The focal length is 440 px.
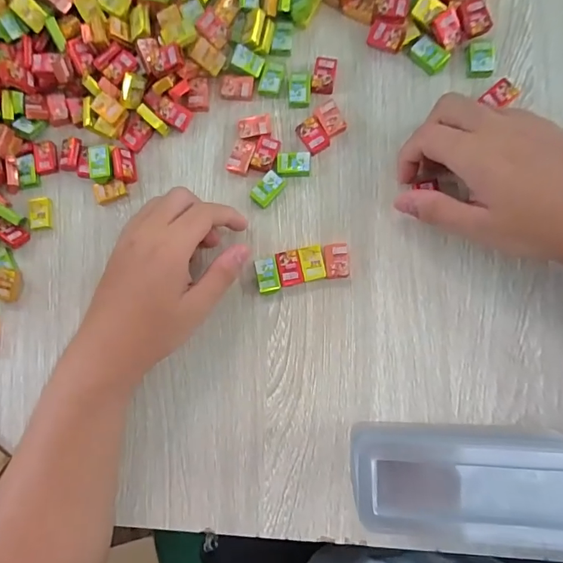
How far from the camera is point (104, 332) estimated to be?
0.932ft

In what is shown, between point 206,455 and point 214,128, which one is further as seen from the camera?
point 214,128

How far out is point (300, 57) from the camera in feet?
1.22

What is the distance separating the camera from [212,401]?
33.1cm

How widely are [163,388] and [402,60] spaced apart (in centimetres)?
32.4

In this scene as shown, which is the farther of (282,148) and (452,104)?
(282,148)

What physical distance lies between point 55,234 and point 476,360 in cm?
35.0

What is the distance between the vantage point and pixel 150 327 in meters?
0.29

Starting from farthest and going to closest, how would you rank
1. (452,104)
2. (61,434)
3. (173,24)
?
(173,24), (452,104), (61,434)

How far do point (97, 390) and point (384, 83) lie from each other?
0.32m

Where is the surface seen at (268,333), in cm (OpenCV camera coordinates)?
(-1.1, 4.1, 33.7)

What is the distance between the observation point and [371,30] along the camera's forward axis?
0.36m

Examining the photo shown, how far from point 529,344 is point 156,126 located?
328 mm

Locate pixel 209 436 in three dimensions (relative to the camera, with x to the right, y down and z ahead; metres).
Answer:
(-0.056, 0.121, 0.327)

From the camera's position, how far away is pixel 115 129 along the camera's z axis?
355 mm

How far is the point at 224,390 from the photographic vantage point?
0.33 metres

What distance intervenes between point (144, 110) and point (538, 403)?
0.37 metres

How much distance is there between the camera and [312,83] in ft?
1.18

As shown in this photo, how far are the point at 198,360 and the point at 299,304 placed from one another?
0.09 m

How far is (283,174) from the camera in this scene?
35.0 centimetres

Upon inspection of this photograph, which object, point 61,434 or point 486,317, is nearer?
point 61,434

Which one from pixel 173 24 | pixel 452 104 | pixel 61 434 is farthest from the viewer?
pixel 173 24

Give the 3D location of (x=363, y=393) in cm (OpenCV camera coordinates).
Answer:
(6.1, 8.4, 32.5)
